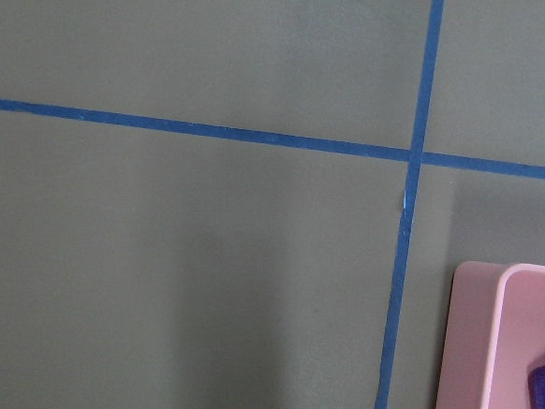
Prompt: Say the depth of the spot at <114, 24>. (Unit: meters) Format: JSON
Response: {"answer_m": 0.375}

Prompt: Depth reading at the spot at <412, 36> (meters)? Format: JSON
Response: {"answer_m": 0.356}

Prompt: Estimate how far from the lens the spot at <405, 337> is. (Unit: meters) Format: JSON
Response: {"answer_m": 0.351}

